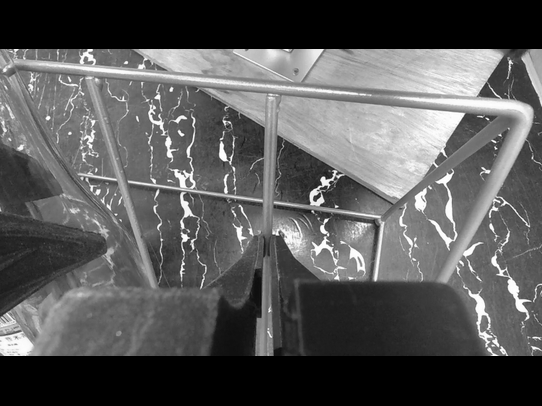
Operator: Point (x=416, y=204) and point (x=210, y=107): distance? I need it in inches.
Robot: 10.5 inches
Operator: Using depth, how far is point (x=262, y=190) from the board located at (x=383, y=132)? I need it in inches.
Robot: 5.7 inches
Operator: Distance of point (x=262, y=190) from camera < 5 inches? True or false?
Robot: False
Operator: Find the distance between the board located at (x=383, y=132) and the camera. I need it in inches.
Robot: 11.5 inches
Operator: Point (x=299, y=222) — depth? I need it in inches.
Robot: 11.8 inches
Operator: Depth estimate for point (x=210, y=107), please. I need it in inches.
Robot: 13.8 inches
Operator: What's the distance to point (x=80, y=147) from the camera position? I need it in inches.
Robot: 14.6 inches
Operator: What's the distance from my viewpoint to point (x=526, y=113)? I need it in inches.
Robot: 3.4 inches
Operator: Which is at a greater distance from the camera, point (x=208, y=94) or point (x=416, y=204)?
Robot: Point (x=208, y=94)
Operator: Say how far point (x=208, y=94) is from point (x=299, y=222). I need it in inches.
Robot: 8.0 inches
